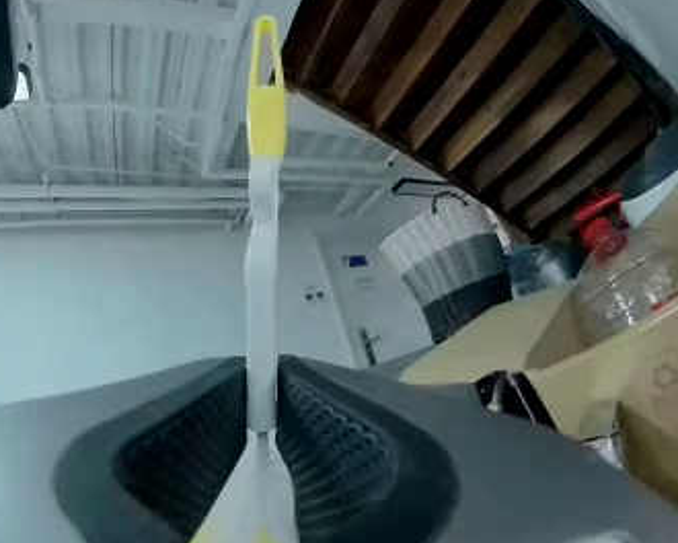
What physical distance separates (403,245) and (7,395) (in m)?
2.492

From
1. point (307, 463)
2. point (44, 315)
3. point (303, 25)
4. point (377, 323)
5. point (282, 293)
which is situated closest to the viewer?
point (307, 463)

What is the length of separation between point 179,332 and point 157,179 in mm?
1168

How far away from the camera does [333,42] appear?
1.411m

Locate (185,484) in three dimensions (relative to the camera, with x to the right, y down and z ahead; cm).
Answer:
(-3.9, 6.1, 7.4)

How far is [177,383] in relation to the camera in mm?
81

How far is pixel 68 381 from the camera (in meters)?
1.550

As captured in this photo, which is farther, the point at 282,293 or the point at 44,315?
the point at 282,293

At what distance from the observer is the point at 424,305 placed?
113.8 cm

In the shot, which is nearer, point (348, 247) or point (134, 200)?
point (134, 200)

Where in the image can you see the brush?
(264, 229)

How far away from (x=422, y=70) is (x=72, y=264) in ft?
8.730

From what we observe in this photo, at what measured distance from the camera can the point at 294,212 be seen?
9.753 feet

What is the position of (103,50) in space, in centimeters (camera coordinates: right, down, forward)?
(-117.7, -110.8, 102.6)

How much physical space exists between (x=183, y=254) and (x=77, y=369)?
116.4cm

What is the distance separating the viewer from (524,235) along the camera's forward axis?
2.205m

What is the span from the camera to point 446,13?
4.002 feet

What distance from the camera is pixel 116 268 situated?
6.363 ft
